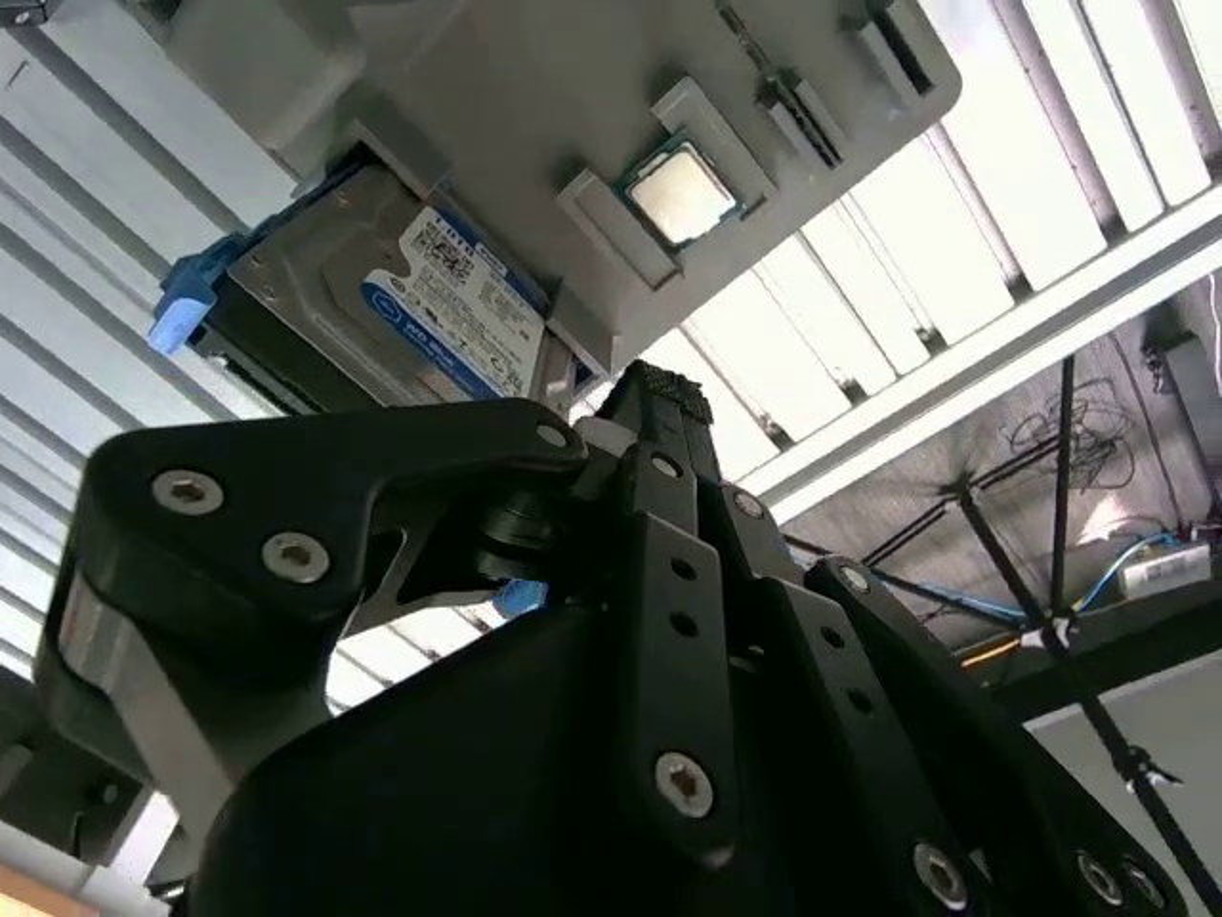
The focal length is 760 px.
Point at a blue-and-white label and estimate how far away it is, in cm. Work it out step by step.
Location: (455, 306)
Endpoints: (403, 255), (533, 371)
Size in the image = √((533 − 403)² + (371 − 255)²) = 174 px
Real size ≈ 5.5 cm
Depth = focal length × real size ÷ size in the image = 760 × 5.5 ÷ 174 = 24.0 cm
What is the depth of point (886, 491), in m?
1.385
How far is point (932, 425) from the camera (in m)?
0.354
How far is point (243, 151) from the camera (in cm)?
29.6
